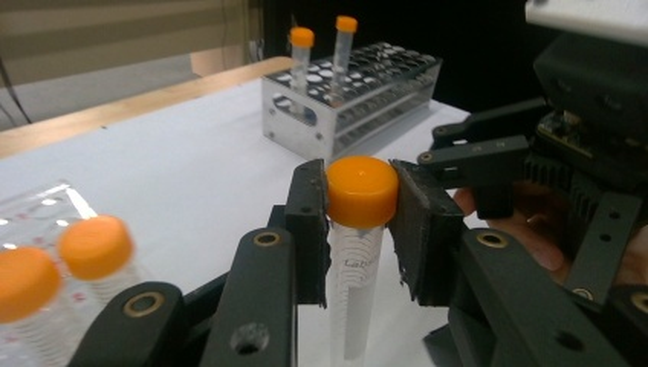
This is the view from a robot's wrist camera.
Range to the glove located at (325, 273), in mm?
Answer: No glove in this image
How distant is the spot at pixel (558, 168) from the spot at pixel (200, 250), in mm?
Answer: 238 mm
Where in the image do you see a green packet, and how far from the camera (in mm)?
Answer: Not in this picture
